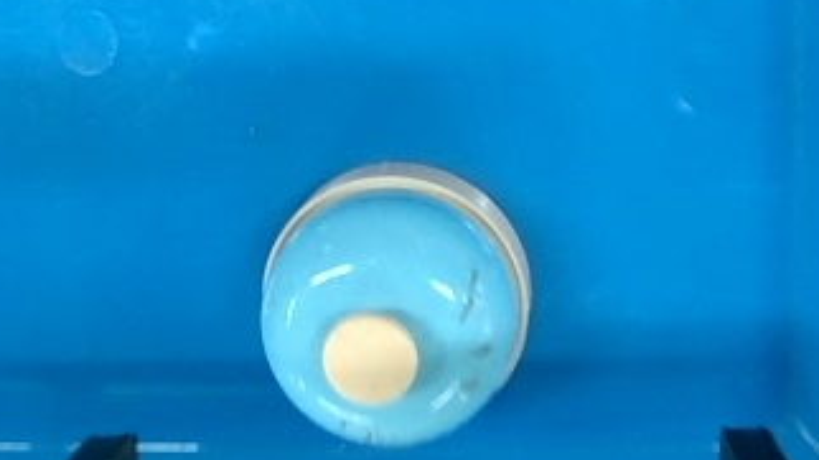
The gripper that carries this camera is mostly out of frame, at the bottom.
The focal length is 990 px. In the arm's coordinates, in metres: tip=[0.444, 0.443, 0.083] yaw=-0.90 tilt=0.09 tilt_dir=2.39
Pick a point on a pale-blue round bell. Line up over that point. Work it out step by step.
Pale-blue round bell: at (395, 303)
Where the gripper would land: (462, 336)
Error right in the image ≈ -0.014 m
Error up in the image ≈ 0.008 m
Image right, in the arm's axes = (cos(yaw), sin(yaw)) = (cos(-0.90), sin(-0.90)) = (0.622, -0.783)
Image up, in the arm's axes = (-sin(yaw), cos(yaw)) = (0.783, 0.622)
Move = error right * image right + error up * image up = -0.014 * (0.622, -0.783) + 0.008 * (0.783, 0.622) = (-0.002, 0.016) m
Goal = tip + move = (0.444, 0.443) + (-0.002, 0.016) = (0.442, 0.459) m
Distance to move = sqrt((-0.002)^2 + 0.016^2) = 0.016 m
Already lined up (within 0.02 m)? 0.016 < 0.02, so yes
